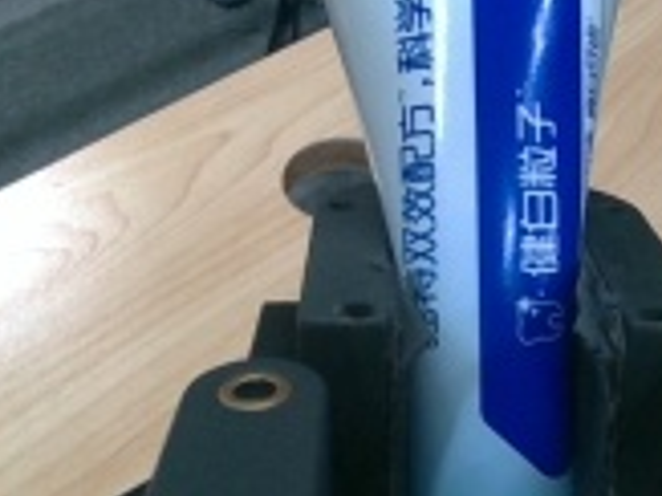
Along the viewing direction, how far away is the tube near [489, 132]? about 8.6 cm
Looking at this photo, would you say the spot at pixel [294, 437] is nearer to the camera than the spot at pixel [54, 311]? yes
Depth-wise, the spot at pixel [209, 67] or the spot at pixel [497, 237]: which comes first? the spot at pixel [497, 237]
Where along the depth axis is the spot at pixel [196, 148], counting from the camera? about 36.9 cm
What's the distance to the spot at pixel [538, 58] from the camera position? about 8.5 cm
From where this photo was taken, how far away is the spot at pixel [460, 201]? about 8.7 cm
